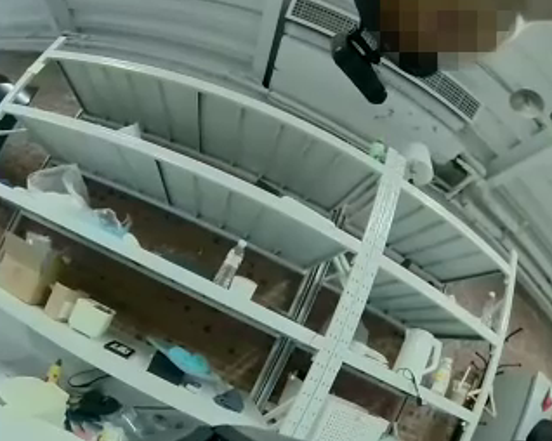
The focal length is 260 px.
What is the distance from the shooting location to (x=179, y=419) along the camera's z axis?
1007 mm

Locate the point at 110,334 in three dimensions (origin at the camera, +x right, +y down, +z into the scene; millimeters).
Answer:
(-727, 488, 928)

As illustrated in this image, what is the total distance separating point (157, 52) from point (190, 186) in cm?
134.8

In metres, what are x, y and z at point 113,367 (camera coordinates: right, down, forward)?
(-0.534, 0.482, 0.668)

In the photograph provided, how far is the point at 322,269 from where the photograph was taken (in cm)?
160.0

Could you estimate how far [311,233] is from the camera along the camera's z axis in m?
1.126

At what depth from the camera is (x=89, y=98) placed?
4.581ft

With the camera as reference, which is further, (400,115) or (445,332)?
(400,115)

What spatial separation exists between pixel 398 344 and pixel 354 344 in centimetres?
92.5

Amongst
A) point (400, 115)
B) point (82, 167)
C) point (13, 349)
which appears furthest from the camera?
point (400, 115)

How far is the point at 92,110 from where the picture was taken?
150.4cm

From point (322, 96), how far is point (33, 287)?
194.8 cm

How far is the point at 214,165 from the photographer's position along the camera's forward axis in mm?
1647

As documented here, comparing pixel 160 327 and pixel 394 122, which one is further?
pixel 394 122

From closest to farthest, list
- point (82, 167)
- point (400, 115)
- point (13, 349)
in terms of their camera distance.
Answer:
point (13, 349) < point (82, 167) < point (400, 115)

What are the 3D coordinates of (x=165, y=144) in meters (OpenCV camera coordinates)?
(-0.675, -0.512, 1.610)

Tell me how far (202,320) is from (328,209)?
3.405ft

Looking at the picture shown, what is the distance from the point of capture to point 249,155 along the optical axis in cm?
153.4

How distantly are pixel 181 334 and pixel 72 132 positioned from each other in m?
1.194

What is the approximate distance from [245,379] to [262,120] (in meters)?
1.360

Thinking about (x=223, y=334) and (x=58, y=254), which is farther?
(x=223, y=334)

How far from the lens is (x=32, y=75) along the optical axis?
99.3 centimetres

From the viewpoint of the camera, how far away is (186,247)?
57.45 inches
